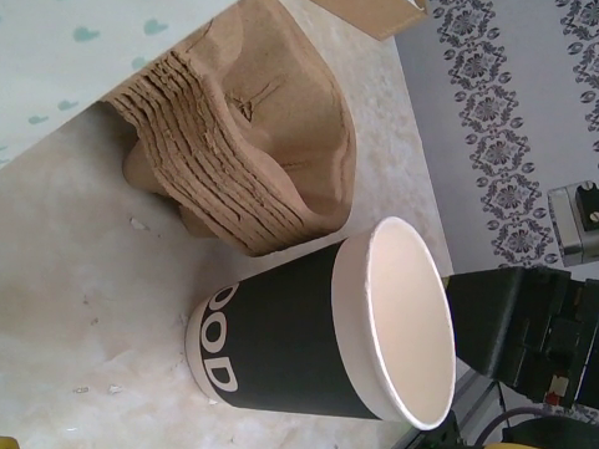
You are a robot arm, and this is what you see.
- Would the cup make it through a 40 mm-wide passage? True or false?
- False
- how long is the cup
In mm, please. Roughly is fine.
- Roughly 116 mm at its longest.
